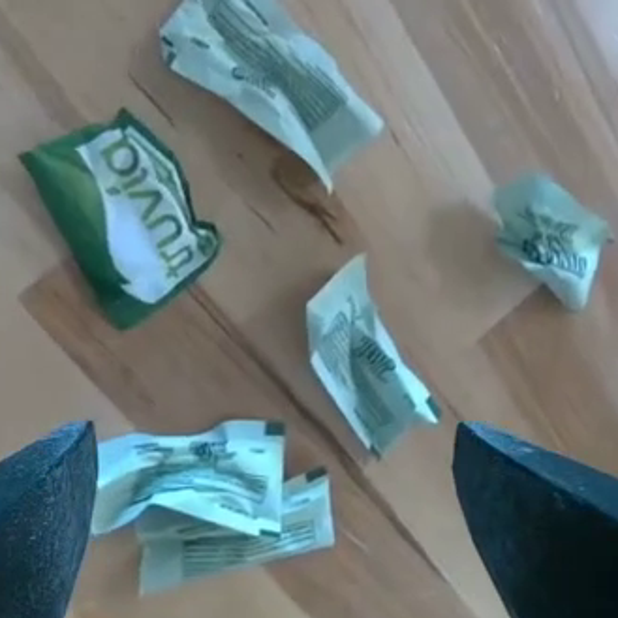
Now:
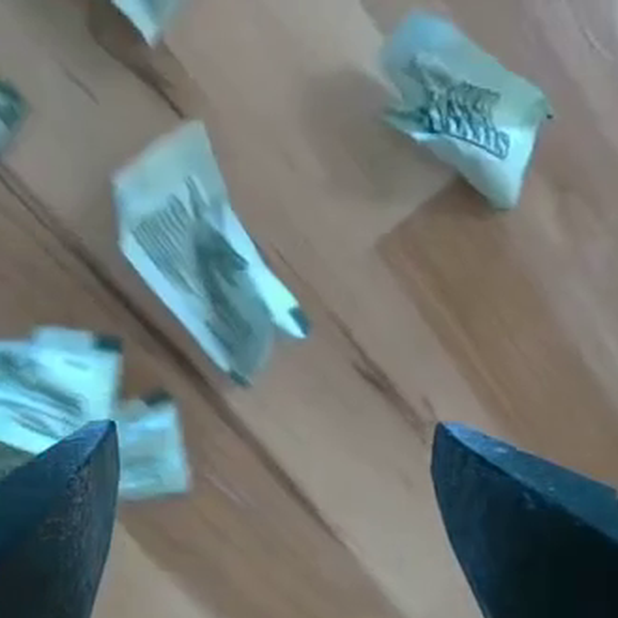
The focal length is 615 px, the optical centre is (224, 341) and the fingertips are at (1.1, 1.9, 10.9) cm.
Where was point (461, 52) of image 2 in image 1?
[562, 203]
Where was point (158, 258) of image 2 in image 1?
[329, 362]
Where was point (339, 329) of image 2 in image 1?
[448, 408]
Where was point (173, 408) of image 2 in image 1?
[327, 481]
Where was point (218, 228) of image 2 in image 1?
[371, 335]
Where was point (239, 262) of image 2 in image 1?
[389, 363]
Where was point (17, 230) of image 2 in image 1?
[204, 337]
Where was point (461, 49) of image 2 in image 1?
[562, 201]
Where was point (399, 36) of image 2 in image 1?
[514, 188]
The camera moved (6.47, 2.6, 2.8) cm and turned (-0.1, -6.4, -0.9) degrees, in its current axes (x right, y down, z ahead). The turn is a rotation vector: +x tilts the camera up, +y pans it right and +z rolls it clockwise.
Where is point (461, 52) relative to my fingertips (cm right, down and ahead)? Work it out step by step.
Match in image 1: (562, 203)
Lens distortion: small
Corrected for the turn = (562, 203) rotated by (0.1, 6.4, 0.9) degrees = (660, 198)
Parallax in x = 660 - 461 = 199 px
Pixels from centre = 660 - 224 = 436 px
Depth = (focal length * move right - pixels from centre * move ahead) / parallax = (615 * 6.47 - 436 * 2.8) / 199 = (3979.05 - 1220.8) / 199 = 2758.25 / 199 = 13.9 cm
Right of the camera = (x - centre x) * depth / focal length = (461 - 224) * 13.9 / 615 = 5.4 cm
Down from the camera = (y - centre y) * depth / focal length = (52 - 341) * 13.9 / 615 = -6.5 cm
Offset = (right, down, depth) - fingertips = (5.4, -6.5, 13.9) - (1.1, 1.9, 10.9) = (4.3, -8.4, 3.0) cm
Between the fingers? no
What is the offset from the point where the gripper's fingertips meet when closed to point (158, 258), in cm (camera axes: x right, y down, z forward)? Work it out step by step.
Match in image 1: (329, 362)
Lens distortion: small
Corrected for the turn = (329, 362) rotated by (0.1, 6.4, 0.9) degrees = (401, 364)
Parallax in x = 401 - 158 = 243 px
Pixels from centre = 401 - 224 = 177 px
Depth = (focal length * move right - pixels from centre * move ahead) / parallax = (615 * 6.47 - 177 * 2.8) / 243 = (3979.05 - 495.6) / 243 = 3483.45 / 243 = 14.3 cm
Right of the camera = (x - centre x) * depth / focal length = (158 - 224) * 14.3 / 615 = -1.5 cm
Down from the camera = (y - centre y) * depth / focal length = (258 - 341) * 14.3 / 615 = -1.9 cm
Offset = (right, down, depth) - fingertips = (-1.5, -1.9, 14.3) - (1.1, 1.9, 10.9) = (-2.6, -3.8, 3.4) cm
Between the fingers? no
